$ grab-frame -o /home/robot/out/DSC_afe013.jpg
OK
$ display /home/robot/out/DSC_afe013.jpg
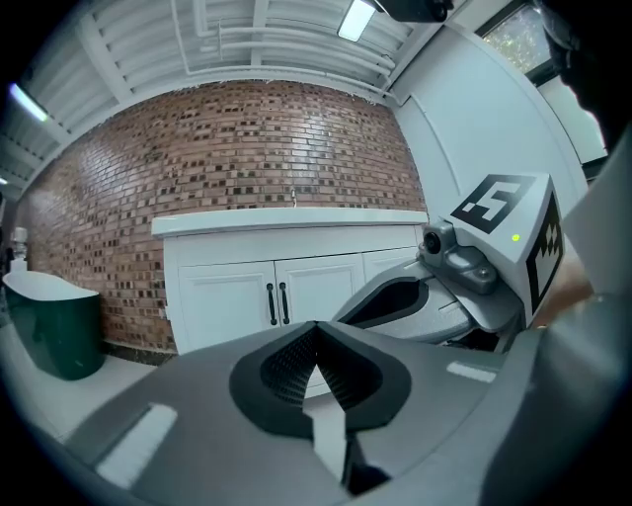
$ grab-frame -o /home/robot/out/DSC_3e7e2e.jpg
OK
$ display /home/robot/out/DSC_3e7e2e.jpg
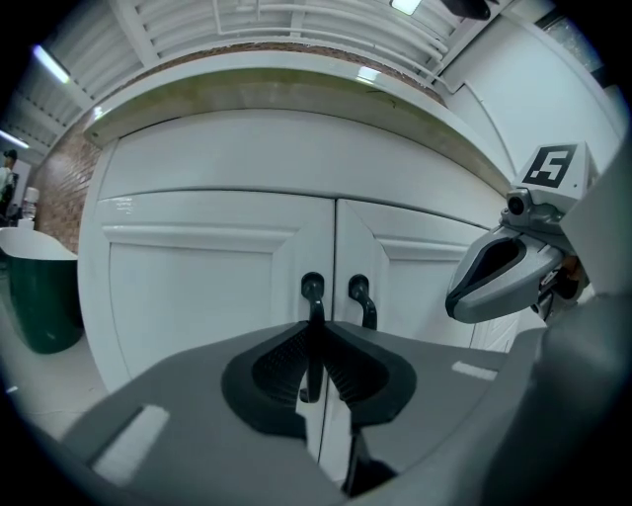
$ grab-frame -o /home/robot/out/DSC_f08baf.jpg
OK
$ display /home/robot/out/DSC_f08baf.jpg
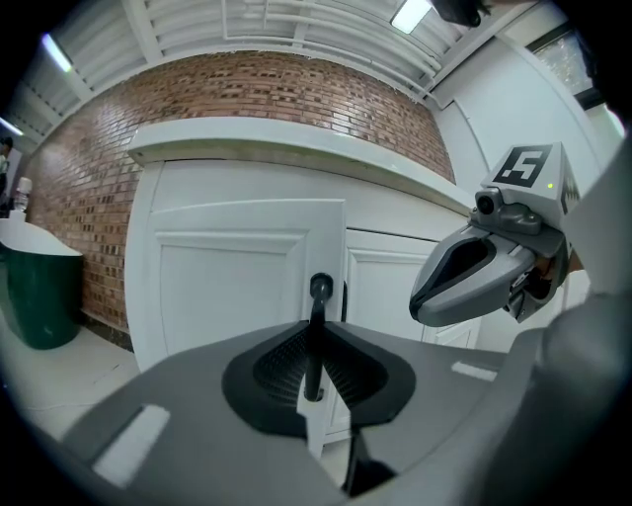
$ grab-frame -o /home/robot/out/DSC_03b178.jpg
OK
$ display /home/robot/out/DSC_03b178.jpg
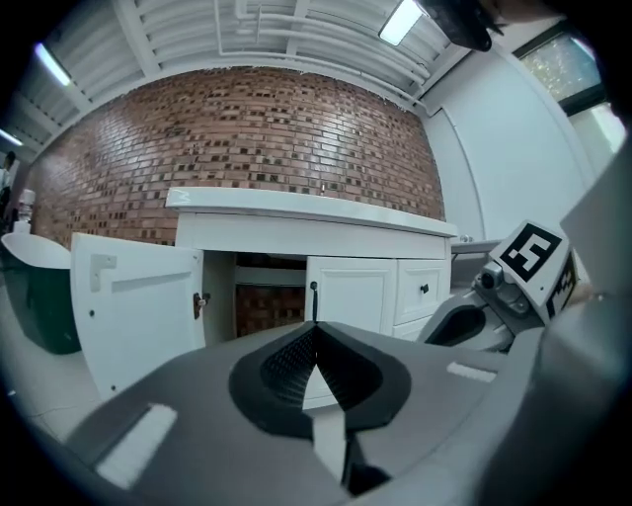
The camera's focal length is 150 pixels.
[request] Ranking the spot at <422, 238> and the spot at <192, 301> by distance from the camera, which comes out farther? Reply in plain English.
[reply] I'd go with the spot at <422, 238>.
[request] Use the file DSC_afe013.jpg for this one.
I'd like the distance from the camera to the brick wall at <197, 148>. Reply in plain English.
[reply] Approximately 30.1 inches.
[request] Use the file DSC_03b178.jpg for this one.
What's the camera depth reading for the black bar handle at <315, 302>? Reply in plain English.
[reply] Approximately 14.2 inches.
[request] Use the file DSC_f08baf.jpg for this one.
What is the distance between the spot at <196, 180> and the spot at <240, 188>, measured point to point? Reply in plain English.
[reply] My estimate is 3.0 inches.
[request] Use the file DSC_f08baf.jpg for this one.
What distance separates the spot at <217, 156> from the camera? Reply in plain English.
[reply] About 7.1 inches.
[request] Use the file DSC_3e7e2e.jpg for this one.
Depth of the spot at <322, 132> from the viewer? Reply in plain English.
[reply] I'd say 4.6 inches.
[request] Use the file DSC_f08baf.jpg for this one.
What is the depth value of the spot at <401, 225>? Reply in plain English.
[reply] Its depth is about 10.3 inches.
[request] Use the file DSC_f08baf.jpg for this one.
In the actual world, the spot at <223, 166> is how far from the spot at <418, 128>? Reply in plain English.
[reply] About 67.0 inches.
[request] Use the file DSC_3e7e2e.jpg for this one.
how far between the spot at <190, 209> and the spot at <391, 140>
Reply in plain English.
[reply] My estimate is 8.0 inches.
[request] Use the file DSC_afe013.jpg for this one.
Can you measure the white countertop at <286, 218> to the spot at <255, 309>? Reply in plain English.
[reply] It's about 10.7 inches.
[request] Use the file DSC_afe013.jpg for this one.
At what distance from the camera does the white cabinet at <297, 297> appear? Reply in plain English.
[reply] Maybe 16.8 inches.
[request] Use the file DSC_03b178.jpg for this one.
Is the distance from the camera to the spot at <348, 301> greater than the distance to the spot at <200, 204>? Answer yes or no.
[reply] yes
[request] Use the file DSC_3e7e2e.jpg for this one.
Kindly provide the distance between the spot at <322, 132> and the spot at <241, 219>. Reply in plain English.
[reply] Somewhere around 4.2 inches.
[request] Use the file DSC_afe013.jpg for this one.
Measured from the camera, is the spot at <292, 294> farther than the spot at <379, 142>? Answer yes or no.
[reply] no
